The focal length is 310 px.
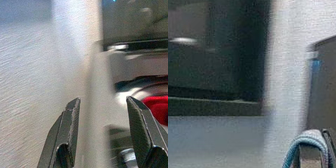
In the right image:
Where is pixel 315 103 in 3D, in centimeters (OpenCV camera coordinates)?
(8.4, 2.6, 40.3)

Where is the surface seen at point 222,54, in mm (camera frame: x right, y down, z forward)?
(-53, -54, 575)

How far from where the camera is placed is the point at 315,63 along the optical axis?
0.42 m

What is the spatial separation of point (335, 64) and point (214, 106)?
0.749ft

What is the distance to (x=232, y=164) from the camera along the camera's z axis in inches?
22.29

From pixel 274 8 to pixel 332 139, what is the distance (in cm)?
60.4

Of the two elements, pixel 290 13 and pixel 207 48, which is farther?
pixel 290 13

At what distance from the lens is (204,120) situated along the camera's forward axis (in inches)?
20.41

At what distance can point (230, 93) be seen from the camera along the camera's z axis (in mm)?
582

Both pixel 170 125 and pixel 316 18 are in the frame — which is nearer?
pixel 170 125

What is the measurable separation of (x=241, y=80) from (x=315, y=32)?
170 mm

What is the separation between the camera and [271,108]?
2.094 feet

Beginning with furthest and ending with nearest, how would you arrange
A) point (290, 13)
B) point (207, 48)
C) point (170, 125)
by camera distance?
point (290, 13), point (207, 48), point (170, 125)

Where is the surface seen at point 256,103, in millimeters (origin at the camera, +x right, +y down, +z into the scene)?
(10, 40, 615)

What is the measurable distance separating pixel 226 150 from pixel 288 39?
0.831ft

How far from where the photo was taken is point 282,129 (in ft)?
2.00

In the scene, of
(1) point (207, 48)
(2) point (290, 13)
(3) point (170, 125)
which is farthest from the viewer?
(2) point (290, 13)

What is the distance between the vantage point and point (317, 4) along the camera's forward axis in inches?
23.65

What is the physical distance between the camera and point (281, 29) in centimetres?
65.0

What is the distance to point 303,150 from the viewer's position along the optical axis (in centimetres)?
8.7

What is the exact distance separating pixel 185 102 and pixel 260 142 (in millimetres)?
204

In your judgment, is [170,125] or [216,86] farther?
[216,86]

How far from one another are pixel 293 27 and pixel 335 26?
0.10 m
